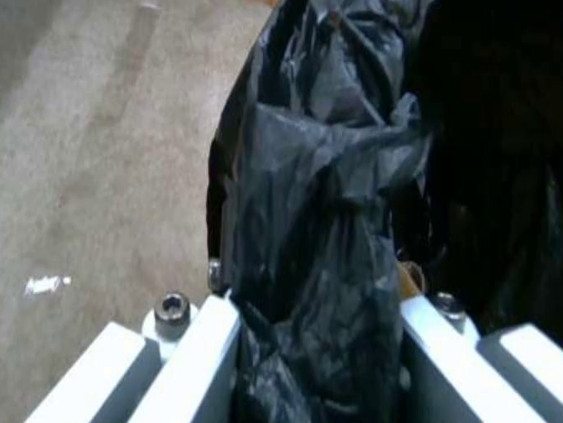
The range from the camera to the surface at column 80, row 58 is 70.3cm.
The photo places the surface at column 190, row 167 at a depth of 64.9cm.
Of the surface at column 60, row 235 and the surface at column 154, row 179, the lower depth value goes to the surface at column 60, row 235.
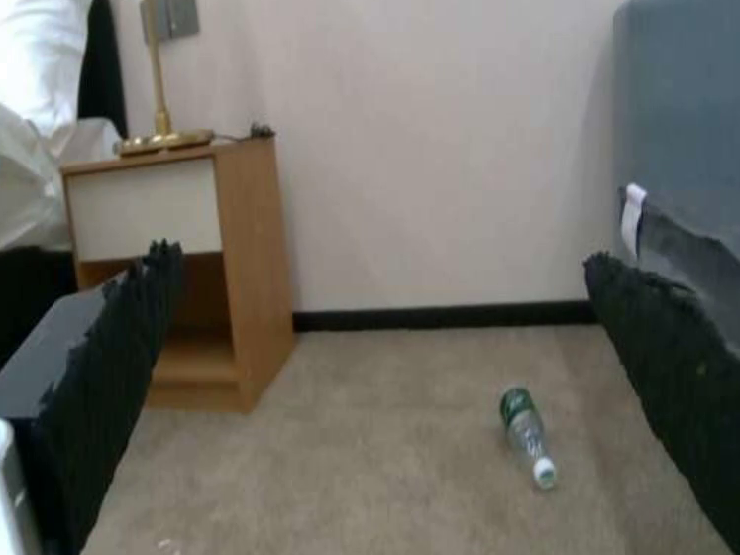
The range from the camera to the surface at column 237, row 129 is 134.4cm.
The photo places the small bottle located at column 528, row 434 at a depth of 81.7cm.
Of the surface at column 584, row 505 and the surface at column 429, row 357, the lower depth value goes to the surface at column 584, row 505.
